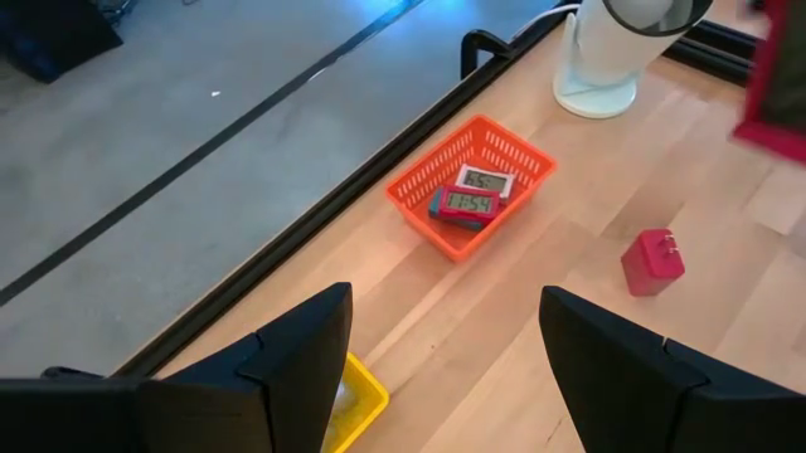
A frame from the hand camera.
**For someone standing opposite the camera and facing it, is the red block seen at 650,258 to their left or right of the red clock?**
left

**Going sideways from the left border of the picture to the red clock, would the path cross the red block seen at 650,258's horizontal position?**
no

